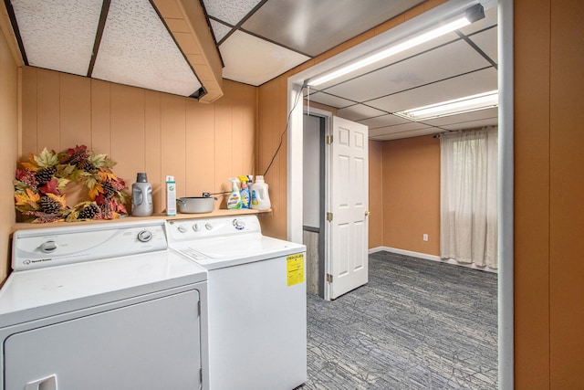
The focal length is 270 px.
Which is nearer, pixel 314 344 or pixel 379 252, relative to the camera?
pixel 314 344

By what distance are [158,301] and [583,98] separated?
180 centimetres

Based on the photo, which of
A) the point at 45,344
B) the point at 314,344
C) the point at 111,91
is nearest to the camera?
the point at 45,344

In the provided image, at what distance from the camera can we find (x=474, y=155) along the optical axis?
13.7ft

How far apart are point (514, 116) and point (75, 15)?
1854 mm

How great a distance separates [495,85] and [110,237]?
321 cm

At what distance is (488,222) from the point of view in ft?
13.3

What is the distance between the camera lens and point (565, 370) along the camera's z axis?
100cm

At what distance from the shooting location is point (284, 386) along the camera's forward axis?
5.38 feet

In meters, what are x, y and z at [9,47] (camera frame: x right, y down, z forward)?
(-1.34, -0.70, 1.28)

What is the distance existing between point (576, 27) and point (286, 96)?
161 cm

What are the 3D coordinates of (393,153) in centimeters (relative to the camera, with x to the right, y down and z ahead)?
(195, -79, 518)

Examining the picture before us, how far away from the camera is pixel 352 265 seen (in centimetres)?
332

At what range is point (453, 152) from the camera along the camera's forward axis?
14.3 ft

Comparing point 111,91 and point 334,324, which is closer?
point 111,91

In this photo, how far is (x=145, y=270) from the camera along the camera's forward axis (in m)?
1.28

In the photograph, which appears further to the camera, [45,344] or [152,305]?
[152,305]

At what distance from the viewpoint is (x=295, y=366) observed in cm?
169

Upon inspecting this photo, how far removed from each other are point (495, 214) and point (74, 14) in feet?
16.2

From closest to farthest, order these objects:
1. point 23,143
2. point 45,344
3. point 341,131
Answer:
point 45,344 → point 23,143 → point 341,131

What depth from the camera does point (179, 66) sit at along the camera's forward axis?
5.19ft

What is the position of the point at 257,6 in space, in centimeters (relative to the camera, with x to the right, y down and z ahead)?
(-18, -97, 139)

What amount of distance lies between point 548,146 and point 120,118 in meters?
2.31
